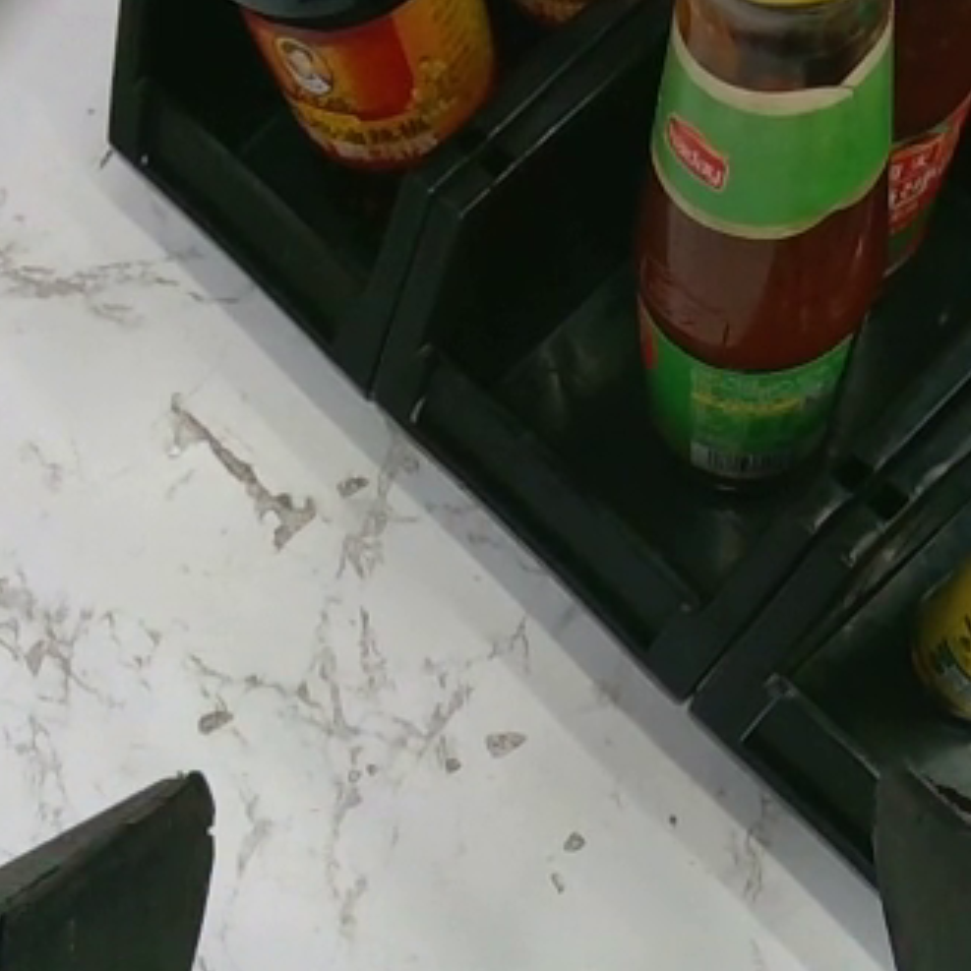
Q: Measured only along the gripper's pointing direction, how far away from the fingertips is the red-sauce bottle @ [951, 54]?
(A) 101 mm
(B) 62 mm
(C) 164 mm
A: (C)
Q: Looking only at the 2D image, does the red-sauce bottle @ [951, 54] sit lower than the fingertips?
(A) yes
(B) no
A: (B)
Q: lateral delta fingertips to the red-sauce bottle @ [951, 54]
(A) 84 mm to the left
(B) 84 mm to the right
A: (B)
